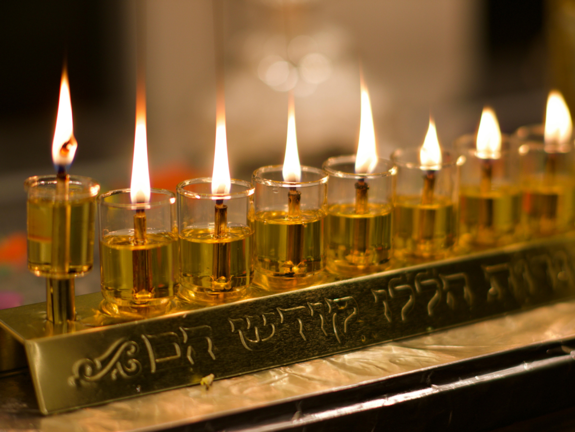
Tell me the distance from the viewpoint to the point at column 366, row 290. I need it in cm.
33.2
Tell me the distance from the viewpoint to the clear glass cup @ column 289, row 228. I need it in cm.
31.7
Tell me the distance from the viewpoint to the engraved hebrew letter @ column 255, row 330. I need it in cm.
31.5
